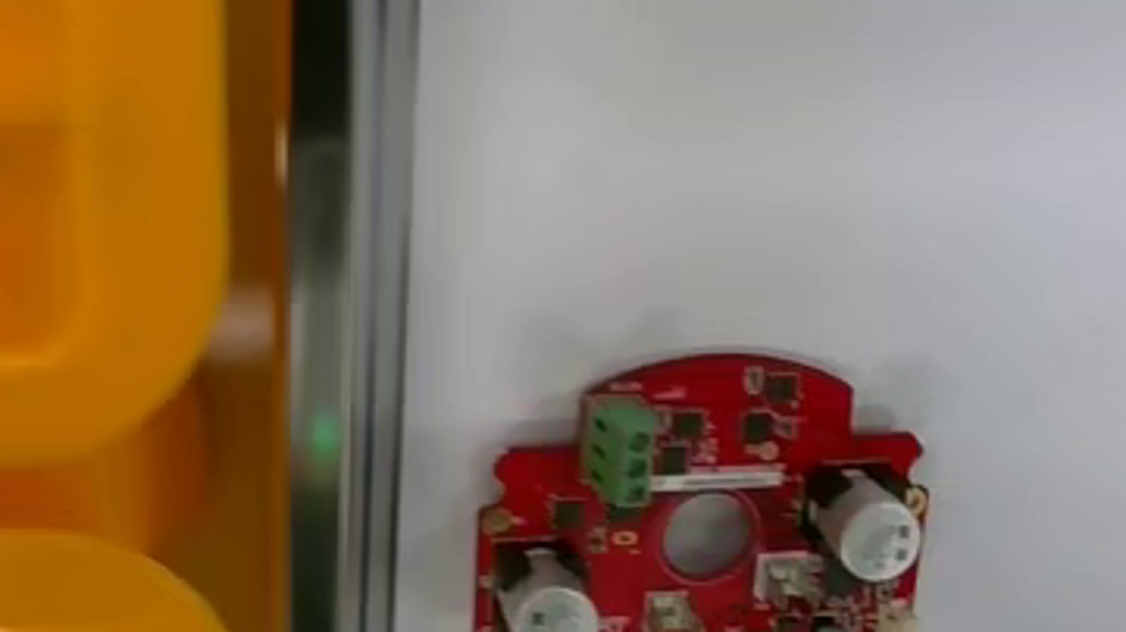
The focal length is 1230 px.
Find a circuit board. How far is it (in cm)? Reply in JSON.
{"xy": [699, 555], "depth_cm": 24.2}
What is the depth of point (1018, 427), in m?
0.25
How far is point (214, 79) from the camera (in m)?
0.13
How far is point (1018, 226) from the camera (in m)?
0.23
